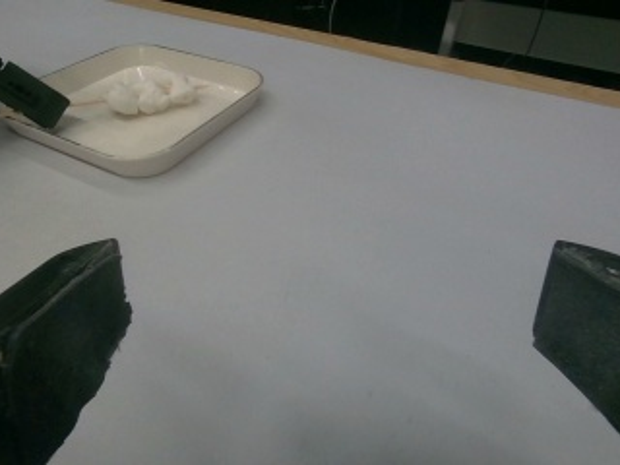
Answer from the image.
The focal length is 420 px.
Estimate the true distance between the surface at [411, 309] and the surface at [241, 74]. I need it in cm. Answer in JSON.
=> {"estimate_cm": 23.7}
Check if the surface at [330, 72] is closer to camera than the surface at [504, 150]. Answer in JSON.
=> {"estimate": false}
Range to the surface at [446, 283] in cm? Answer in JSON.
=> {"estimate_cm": 20.3}
